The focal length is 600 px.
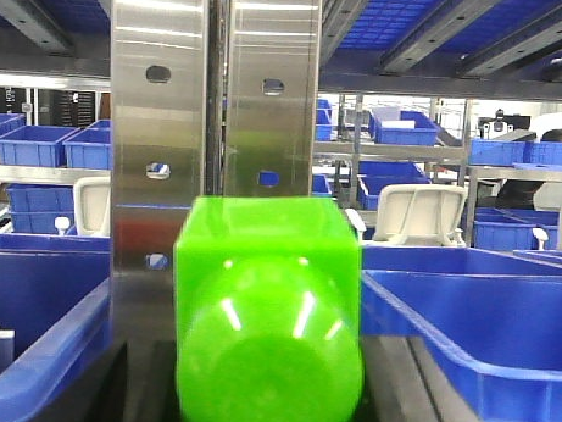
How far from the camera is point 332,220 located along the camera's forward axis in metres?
0.11

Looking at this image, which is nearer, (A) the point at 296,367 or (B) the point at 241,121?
(A) the point at 296,367

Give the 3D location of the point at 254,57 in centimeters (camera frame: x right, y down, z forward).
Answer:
(-1.4, -8.2, 32.1)

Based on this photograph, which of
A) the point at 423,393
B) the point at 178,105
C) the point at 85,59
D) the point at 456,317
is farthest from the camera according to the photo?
the point at 85,59

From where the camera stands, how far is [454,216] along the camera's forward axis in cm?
272.6

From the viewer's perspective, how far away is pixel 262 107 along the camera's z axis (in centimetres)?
32.6

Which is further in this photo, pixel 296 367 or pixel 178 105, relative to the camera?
pixel 178 105

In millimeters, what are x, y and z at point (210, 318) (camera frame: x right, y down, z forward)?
(-11, 17, 93)

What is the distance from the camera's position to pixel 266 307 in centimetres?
9.1

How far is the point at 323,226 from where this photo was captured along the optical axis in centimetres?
10.6

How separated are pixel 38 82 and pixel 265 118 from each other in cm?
113.9

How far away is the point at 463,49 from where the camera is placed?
3.208 ft

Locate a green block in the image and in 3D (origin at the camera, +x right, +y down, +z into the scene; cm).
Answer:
(267, 307), at (-0.2, 1.5, 9.1)

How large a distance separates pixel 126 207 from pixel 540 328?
55.6 centimetres

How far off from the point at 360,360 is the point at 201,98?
226mm

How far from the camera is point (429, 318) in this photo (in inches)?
27.32

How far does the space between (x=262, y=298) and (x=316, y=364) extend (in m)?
0.01

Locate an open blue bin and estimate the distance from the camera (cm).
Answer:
(3, 393), 20.8 cm

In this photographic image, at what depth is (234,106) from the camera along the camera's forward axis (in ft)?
1.07
